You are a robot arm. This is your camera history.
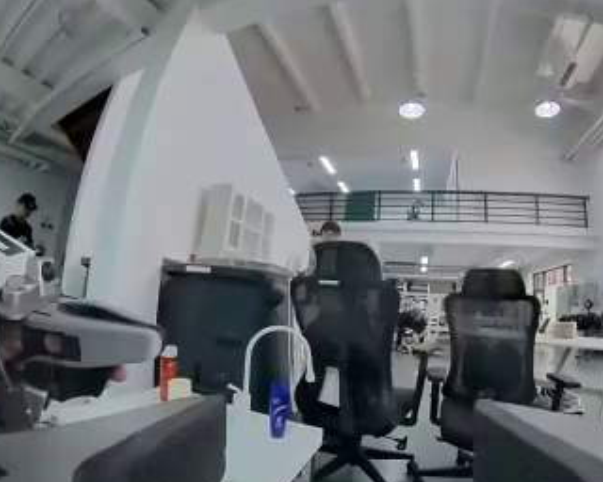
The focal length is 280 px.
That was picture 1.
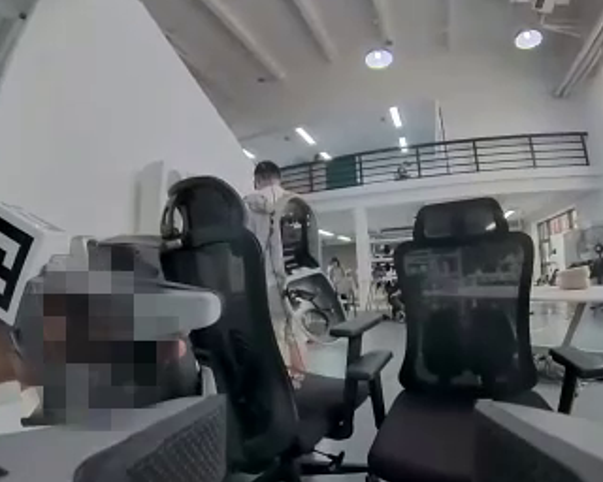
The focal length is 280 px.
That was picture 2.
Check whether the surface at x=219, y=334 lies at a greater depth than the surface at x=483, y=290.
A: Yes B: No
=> B
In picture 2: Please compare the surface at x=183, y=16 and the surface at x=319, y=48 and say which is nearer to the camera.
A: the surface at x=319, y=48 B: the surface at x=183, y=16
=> B
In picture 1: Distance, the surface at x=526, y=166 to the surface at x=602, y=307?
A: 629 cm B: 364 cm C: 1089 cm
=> B
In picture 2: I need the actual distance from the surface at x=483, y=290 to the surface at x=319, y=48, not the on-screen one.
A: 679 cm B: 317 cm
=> A
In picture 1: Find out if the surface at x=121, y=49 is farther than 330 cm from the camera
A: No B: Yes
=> A
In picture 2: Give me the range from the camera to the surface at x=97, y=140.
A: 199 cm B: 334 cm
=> A
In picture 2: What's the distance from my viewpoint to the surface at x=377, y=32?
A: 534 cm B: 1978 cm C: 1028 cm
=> A
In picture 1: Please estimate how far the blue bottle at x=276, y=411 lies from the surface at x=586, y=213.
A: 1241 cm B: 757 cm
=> B
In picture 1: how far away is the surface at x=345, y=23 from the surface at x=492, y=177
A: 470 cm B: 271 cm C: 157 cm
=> A
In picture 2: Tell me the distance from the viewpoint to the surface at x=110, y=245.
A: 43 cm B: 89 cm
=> B
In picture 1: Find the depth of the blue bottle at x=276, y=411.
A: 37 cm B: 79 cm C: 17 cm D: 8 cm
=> B
